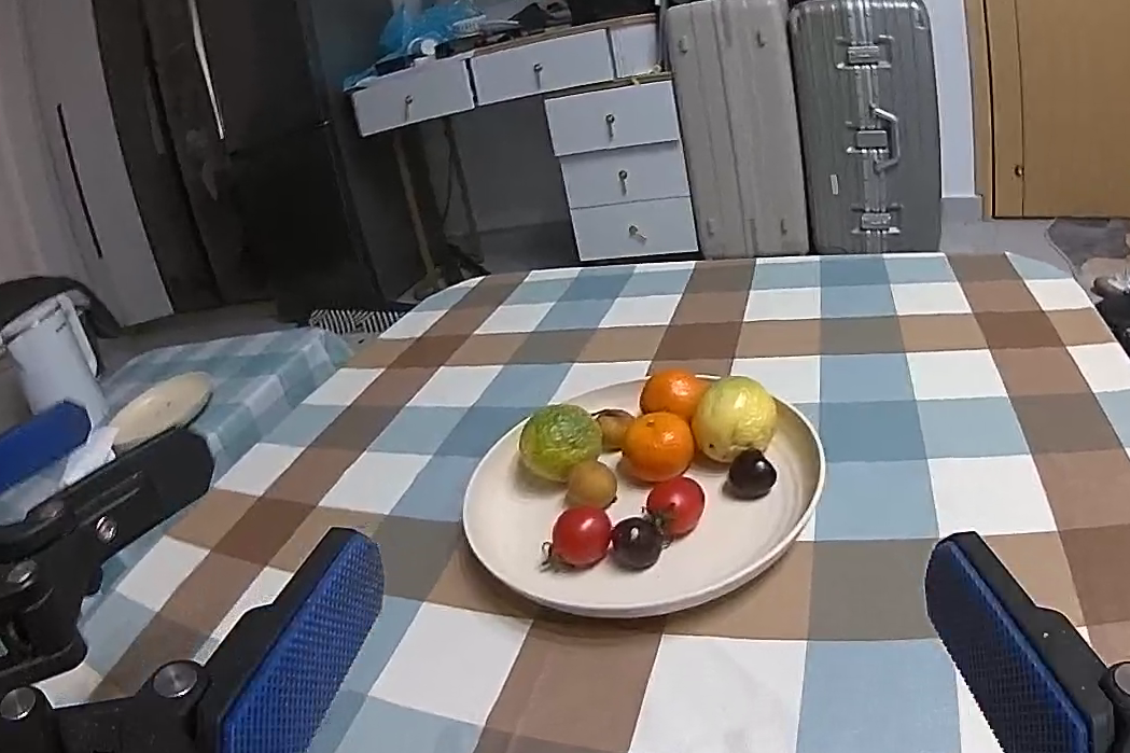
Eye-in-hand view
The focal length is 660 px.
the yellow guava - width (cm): 5.3
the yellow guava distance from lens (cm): 37.8
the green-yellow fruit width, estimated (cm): 5.4
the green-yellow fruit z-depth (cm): 38.7
